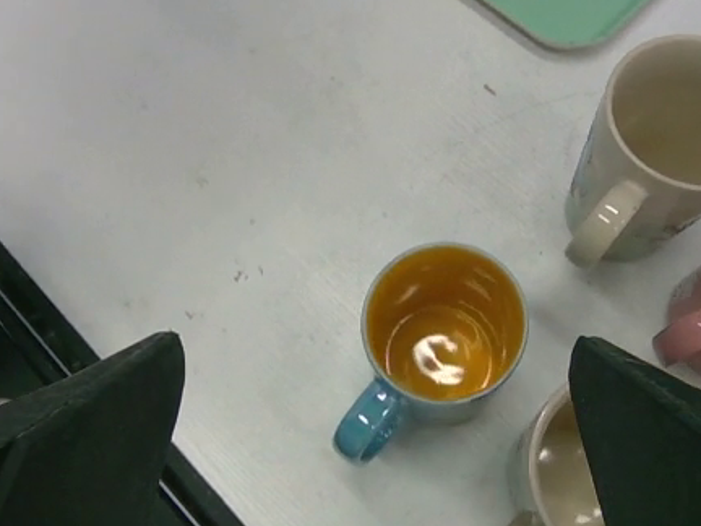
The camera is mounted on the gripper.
lens-to-pixel (13, 335) distance: 46.6 centimetres.
measured depth of pixel (94, 276): 47.3 centimetres.
pixel (114, 312) depth: 46.2 centimetres.
